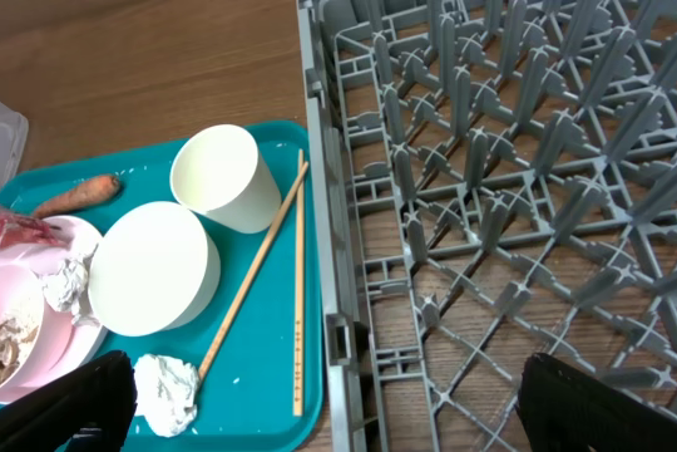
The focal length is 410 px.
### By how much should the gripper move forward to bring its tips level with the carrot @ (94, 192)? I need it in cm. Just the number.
33

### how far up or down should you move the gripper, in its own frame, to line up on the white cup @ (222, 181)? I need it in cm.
5 down

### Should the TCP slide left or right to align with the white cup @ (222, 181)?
left

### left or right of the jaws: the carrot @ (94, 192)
left

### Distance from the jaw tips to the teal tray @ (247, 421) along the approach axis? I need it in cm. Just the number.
16

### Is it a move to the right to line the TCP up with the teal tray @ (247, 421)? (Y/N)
N

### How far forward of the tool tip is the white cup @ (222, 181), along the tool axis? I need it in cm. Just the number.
28

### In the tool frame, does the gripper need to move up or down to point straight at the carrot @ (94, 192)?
down

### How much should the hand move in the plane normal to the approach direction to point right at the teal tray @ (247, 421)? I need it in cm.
6 left, then 21 down

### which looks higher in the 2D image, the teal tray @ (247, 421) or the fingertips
the fingertips

